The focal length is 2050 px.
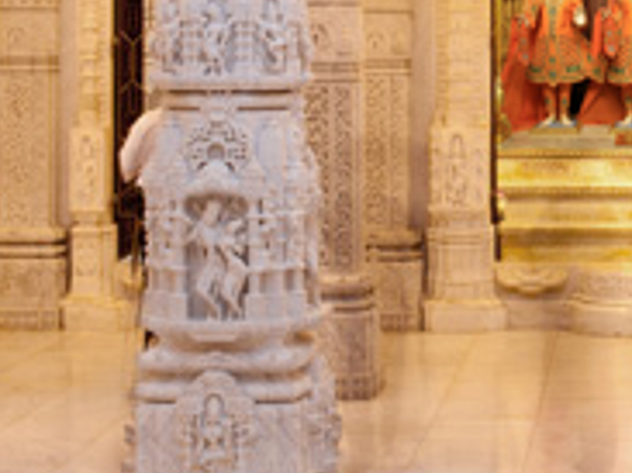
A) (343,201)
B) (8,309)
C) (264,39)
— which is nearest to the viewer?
(264,39)

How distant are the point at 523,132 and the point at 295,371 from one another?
8.46 meters

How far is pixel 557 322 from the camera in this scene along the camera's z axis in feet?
46.3

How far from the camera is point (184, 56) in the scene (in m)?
7.99

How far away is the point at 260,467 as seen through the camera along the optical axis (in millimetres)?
7989

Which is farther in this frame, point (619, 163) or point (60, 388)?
point (619, 163)

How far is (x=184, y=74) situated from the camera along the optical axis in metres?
7.97

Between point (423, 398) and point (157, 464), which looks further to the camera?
point (423, 398)

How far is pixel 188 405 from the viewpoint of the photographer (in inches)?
314

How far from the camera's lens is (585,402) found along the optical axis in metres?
10.7

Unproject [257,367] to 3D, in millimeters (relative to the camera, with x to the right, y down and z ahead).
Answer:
(-221, 505, 7999)

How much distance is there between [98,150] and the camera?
47.4 feet

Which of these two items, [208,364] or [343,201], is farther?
[343,201]

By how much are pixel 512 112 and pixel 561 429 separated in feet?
22.7

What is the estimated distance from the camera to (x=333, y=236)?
10.7 metres

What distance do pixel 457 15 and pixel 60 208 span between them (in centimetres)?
307

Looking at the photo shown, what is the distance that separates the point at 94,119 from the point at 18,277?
47.4 inches

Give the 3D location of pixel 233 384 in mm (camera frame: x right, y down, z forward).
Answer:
(-312, 569, 7972)

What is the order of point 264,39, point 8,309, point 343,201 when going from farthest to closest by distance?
point 8,309
point 343,201
point 264,39

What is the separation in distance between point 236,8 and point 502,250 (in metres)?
7.24

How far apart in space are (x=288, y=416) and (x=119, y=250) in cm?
697

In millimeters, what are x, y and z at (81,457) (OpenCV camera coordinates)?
(-1030, 984, 9359)

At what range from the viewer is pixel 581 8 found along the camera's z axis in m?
16.4
